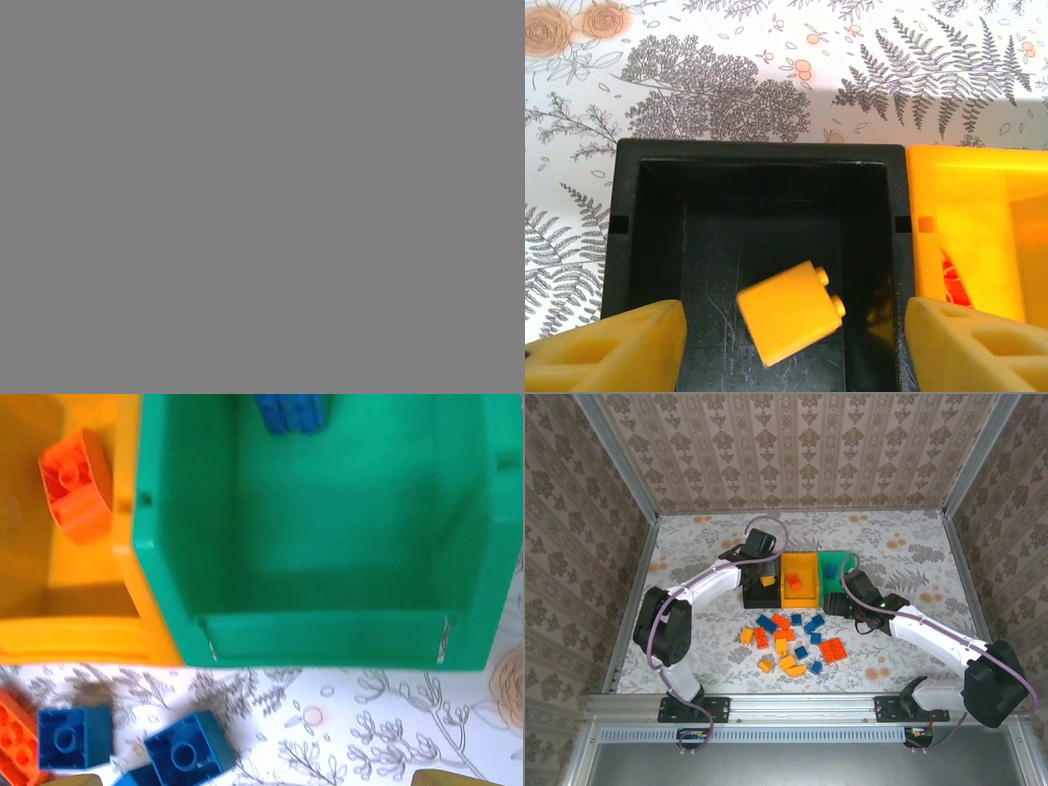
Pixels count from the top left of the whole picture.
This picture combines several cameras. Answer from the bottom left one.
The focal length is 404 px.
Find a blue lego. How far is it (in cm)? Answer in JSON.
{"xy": [289, 409], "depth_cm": 19.3}
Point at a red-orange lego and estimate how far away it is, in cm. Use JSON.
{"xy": [77, 483], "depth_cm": 22.2}
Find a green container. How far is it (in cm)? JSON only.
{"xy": [332, 524], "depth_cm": 19.8}
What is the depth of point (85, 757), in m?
0.20
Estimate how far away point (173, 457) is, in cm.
14.8
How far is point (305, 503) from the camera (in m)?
0.20
